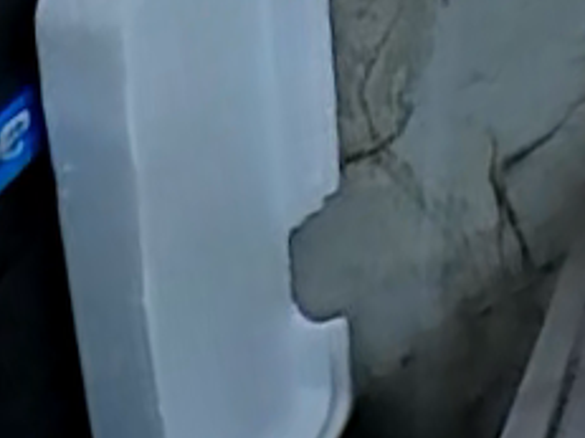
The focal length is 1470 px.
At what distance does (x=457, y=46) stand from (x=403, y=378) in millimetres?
282

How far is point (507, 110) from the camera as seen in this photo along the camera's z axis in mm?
1020

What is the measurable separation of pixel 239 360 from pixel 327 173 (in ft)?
0.490

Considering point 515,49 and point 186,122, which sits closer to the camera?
point 186,122

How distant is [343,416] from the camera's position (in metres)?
1.141

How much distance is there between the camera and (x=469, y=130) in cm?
103.0

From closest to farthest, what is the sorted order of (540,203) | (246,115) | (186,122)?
(186,122), (246,115), (540,203)

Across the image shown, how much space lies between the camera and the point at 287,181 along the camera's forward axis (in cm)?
101.6

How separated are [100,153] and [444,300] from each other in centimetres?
44.3

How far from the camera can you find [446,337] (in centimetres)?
111.0

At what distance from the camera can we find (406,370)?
3.756 feet

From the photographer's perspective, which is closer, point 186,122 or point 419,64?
point 186,122

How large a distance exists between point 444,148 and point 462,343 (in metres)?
0.159

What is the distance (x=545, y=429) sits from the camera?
77.0 cm

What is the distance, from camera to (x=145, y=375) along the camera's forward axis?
0.761 metres

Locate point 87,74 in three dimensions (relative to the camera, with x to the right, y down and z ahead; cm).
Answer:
(-9.9, -7.0, 70.4)

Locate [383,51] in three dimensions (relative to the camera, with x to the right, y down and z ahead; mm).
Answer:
(63, -115, 1016)

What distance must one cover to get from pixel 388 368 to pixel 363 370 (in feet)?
0.065

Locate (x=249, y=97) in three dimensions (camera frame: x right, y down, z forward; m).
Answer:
(-0.027, -0.076, 0.919)

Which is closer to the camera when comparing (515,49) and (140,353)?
(140,353)

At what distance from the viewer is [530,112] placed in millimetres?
1024

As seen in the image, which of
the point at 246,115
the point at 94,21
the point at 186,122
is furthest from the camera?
the point at 246,115

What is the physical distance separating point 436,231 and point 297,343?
0.432ft
